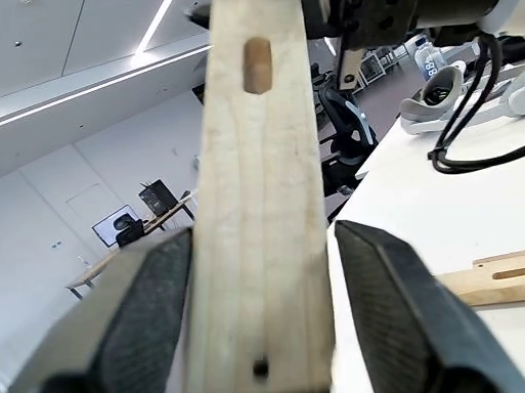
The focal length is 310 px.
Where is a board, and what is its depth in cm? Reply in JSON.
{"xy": [261, 338], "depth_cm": 7.9}
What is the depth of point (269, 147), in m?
0.10
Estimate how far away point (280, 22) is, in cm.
11.8
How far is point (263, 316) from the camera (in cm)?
8.1
